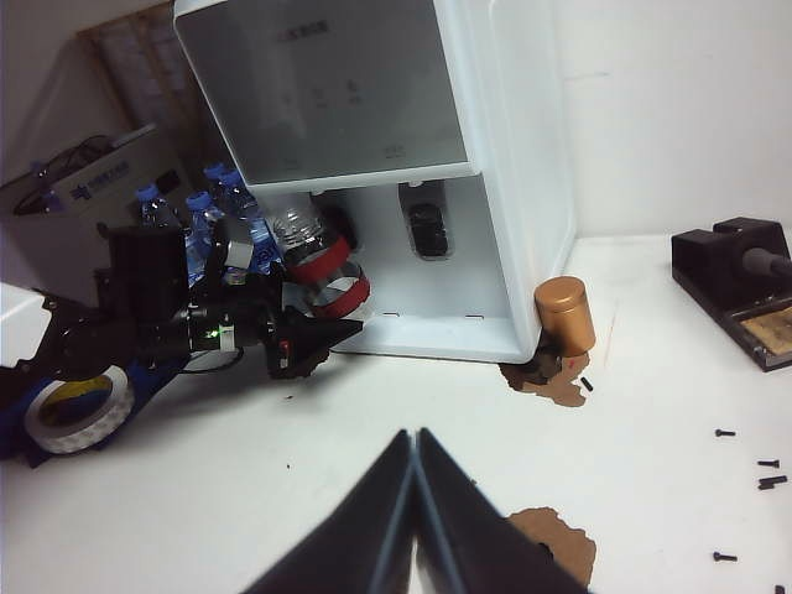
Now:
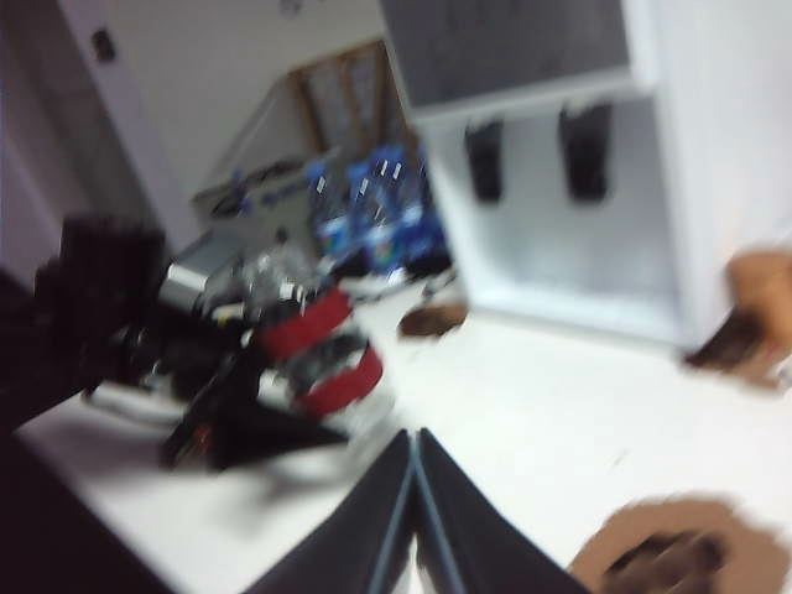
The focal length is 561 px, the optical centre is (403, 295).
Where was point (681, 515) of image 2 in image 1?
[524, 524]
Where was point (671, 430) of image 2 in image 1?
[510, 446]
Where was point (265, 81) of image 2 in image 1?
[47, 52]
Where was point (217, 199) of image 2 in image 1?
[13, 196]
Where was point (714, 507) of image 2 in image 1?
[547, 514]
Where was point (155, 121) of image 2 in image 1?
out of view
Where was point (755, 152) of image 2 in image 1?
[547, 194]
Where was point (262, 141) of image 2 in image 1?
[56, 121]
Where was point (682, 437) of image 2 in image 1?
[518, 452]
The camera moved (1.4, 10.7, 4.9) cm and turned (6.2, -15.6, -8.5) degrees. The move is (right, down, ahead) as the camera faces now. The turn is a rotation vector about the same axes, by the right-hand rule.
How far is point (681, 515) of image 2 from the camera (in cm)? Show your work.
Same point in image 1: (524, 524)
Lens distortion: small
With the camera's turn undone = (524, 524) rotated by (-6.2, 15.6, 8.5) degrees = (663, 656)
Disparity in y = 656 - 515 = 141 px
Pixels from centre = 656 - 295 = 361 px
Depth = (focal length · move down - pixels from centre · move ahead) / disparity = (561 · 10.7 - 361 · 4.9) / 141 = (6002.7 - 1768.9) / 141 = 4233.8 / 141 = 30.0 cm
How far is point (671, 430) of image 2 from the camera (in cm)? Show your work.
Same point in image 1: (510, 446)
Lens distortion: small
With the camera's turn undone = (510, 446) rotated by (-6.2, 15.6, 8.5) degrees = (656, 560)
Disparity in y = 560 - 430 = 130 px
Pixels from centre = 560 - 295 = 265 px
Depth = (focal length · move down - pixels from centre · move ahead) / disparity = (561 · 10.7 - 265 · 4.9) / 130 = (6002.7 - 1298.5) / 130 = 4704.2 / 130 = 36.2 cm
